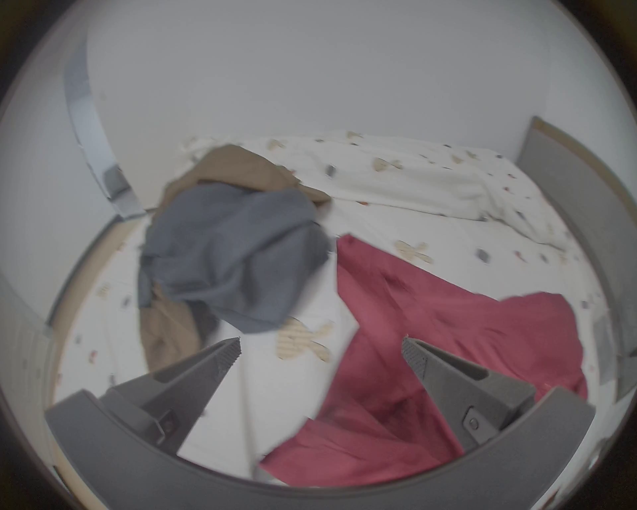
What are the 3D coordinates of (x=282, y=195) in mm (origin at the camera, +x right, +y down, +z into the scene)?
(-50, -85, 229)

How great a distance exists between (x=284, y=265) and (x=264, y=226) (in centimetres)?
5.2

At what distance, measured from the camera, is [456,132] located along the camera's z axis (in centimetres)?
60.1

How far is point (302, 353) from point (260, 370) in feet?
0.200

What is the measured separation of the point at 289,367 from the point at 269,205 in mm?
212

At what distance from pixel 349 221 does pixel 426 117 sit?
0.755m

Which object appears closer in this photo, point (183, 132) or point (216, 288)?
point (216, 288)

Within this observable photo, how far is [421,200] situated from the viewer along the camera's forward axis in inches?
15.37

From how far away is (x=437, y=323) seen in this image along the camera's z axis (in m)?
0.197

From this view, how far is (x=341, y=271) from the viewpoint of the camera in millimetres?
286

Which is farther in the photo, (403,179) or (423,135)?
(423,135)

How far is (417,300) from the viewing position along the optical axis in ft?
0.726

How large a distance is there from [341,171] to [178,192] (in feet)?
1.329

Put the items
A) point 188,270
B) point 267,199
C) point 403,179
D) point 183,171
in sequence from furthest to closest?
point 183,171 > point 403,179 > point 267,199 > point 188,270

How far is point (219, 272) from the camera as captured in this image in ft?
0.586

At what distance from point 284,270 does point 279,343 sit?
0.104 m

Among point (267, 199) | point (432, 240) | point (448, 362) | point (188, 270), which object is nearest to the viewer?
point (448, 362)

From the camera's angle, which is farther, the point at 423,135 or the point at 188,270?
the point at 423,135

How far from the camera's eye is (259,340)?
0.733 ft

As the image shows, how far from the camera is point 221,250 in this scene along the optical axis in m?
0.178

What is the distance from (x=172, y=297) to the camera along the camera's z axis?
0.167 metres

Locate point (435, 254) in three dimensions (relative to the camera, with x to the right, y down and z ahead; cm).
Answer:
(23.4, -0.5, 30.3)

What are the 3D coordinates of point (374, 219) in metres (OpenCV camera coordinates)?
(0.129, -0.084, 0.380)
